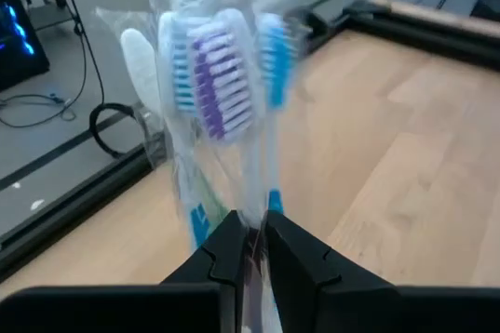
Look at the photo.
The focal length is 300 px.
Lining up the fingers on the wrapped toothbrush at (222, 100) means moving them 11 mm to the left and 43 mm up.
